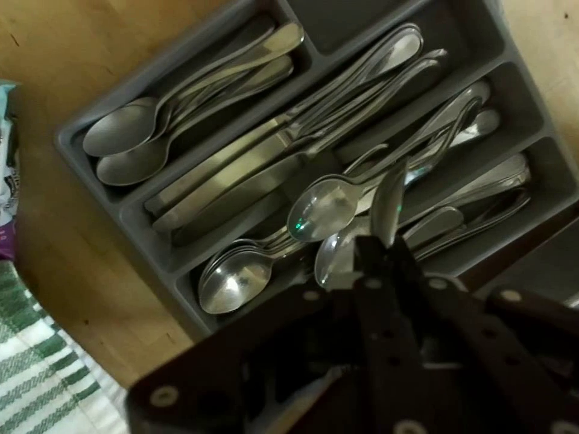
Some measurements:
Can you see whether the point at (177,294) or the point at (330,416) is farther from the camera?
The point at (177,294).

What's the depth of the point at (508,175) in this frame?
356mm.

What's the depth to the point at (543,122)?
314mm.

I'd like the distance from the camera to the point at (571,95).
352mm.

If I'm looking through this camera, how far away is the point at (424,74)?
325mm.

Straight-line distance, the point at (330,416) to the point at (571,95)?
373mm.

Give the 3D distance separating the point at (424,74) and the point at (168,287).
249mm.

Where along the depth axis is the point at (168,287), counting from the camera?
338mm.

